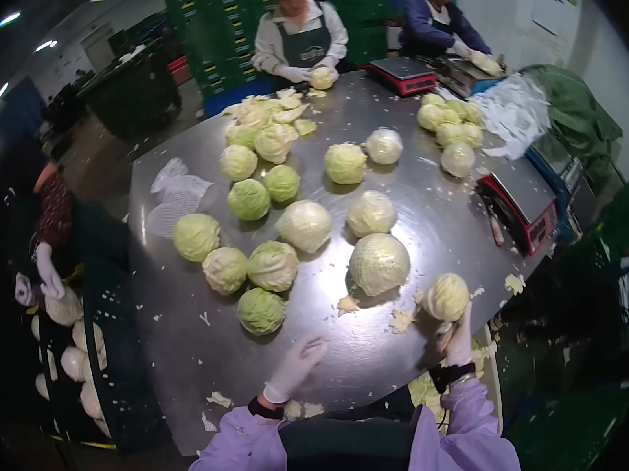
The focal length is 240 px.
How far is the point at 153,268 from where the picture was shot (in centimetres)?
67.2

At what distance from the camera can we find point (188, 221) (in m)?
0.58

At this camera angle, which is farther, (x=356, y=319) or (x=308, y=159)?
(x=308, y=159)

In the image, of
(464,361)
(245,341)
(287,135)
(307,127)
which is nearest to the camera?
(464,361)

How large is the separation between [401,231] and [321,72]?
79.8cm

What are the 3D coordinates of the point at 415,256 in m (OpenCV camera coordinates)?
(0.285, 0.061, 0.640)

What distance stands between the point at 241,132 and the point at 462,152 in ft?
2.48

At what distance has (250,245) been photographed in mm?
693

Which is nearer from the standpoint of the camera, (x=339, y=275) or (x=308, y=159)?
(x=339, y=275)

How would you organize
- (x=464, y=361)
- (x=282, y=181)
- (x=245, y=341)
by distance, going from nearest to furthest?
(x=464, y=361), (x=245, y=341), (x=282, y=181)

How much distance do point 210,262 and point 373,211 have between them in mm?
412

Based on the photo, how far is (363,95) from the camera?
99.1 cm

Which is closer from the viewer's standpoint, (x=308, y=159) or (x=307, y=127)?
(x=308, y=159)

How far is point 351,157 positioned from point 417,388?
34.15 inches

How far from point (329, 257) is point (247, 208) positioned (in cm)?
26.3

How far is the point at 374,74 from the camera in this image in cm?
101.5

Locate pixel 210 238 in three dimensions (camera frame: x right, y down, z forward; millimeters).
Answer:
(-283, 8, 616)

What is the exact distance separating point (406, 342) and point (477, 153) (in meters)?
0.81

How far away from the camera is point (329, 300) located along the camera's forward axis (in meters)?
0.59

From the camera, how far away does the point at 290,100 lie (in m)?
0.96

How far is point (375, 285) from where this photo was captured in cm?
51.9

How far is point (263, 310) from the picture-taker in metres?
0.50

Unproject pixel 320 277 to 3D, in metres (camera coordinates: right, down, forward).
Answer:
(0.016, 0.110, 0.629)
